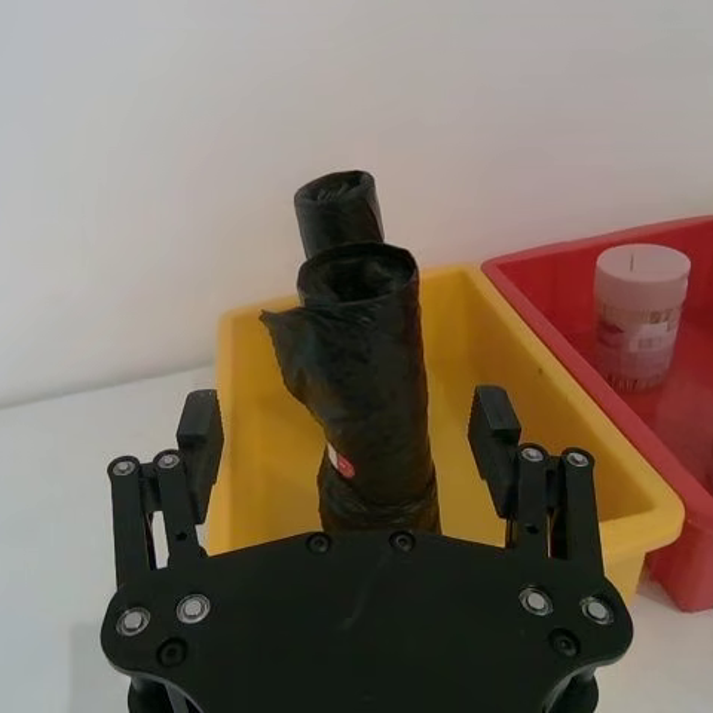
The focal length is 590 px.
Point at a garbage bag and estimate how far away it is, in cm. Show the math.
Position in the image: (336, 207)
Endpoints: (297, 220), (377, 202)
Apparent span = √((377 - 297)² + (220 - 202)²) = 82 px
Real span ≈ 4.4 cm
Depth = focal length · real span / apparent span = 590 · 4.4 / 82 = 31.7 cm
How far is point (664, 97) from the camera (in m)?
0.427
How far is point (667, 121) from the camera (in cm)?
43.6
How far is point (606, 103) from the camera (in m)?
0.420
